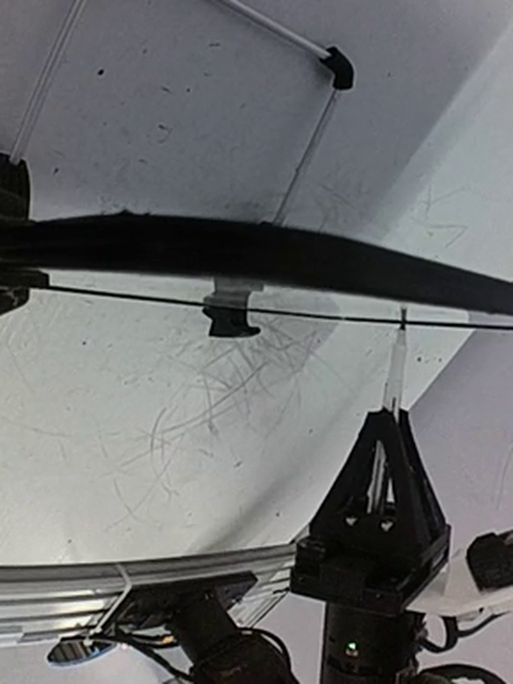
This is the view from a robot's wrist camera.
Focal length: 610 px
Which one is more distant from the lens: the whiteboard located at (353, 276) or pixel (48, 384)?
Pixel (48, 384).

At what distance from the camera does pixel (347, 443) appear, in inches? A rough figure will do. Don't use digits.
Twenty-four inches.

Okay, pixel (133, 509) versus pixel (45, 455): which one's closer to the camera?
Pixel (45, 455).

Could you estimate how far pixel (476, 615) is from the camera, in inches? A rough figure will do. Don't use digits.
Eleven inches.

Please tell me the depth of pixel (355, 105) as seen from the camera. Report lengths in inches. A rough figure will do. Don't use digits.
Thirteen inches.

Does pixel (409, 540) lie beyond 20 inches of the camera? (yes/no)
No.

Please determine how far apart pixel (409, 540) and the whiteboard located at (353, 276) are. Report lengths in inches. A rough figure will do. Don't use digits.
Eleven inches.

